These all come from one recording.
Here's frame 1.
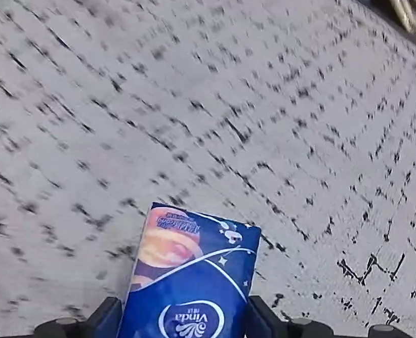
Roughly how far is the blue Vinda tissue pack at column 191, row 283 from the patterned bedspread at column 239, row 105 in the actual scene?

Around 168 millimetres, point to point.

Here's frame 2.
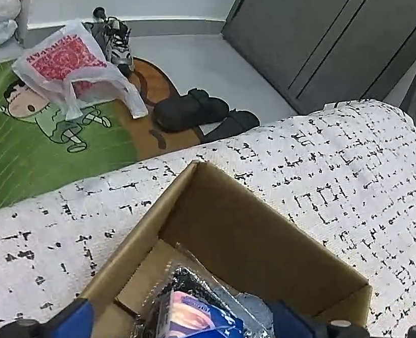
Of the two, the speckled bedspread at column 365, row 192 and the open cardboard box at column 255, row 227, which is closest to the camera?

I'd say the open cardboard box.

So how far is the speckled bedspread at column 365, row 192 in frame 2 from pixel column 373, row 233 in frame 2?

The distance is about 63 millimetres.

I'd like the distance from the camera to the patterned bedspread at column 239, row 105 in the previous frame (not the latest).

I'd estimate 273 millimetres.

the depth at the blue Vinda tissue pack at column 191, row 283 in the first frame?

Close to 133 millimetres.

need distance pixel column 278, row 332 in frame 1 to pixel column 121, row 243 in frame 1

I'd say 112 millimetres.

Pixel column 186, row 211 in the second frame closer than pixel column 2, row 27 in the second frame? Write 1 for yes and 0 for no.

1

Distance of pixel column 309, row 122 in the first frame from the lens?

Close to 287 millimetres.

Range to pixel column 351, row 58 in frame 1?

Estimated at 374 millimetres.

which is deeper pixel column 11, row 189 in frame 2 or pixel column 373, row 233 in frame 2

That would be pixel column 11, row 189 in frame 2.

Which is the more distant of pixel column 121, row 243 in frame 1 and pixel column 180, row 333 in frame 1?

Pixel column 121, row 243 in frame 1 lies farther out.

